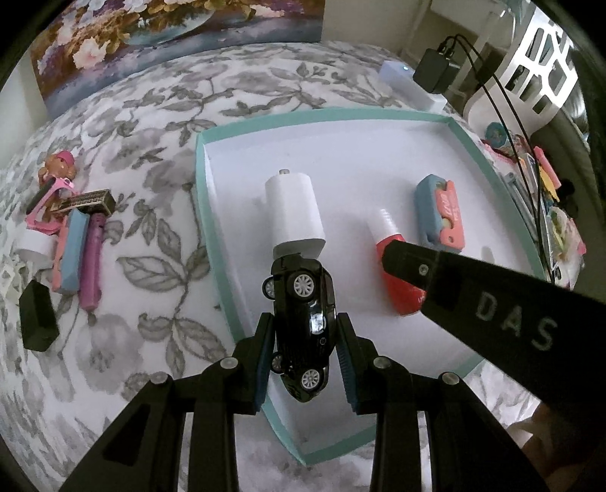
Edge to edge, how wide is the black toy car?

0.029 m

